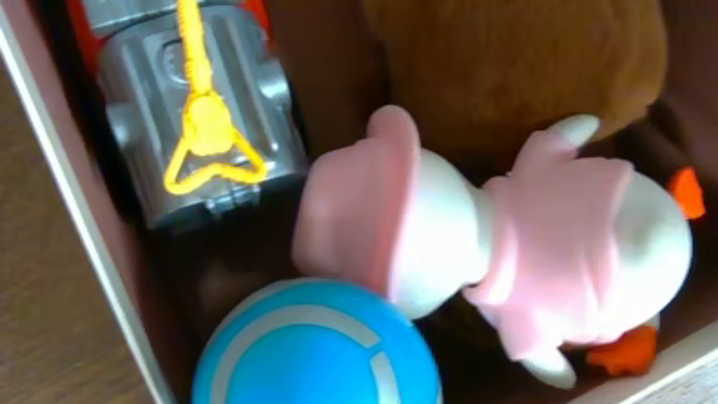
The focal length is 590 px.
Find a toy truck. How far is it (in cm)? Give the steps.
Location: (174, 57)
Edges: (99, 90), (266, 34)
Size in the image = √((266 - 99)² + (90 - 34)²) = 176 px
Physical size ≈ 4.7 cm
Depth = focal length · physical size / size in the image = 590 · 4.7 / 176 = 15.8 cm
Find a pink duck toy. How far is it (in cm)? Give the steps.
Location: (561, 243)
Edges: (347, 148), (672, 296)
Size in the image = √((672 - 347)² + (296 - 148)²) = 357 px
Physical size ≈ 9.3 cm
Depth = focal length · physical size / size in the image = 590 · 9.3 / 357 = 15.4 cm
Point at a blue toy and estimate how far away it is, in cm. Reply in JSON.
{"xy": [316, 361], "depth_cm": 12.7}
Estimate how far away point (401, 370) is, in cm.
13.0
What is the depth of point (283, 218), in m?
0.22
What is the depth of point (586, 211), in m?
0.15
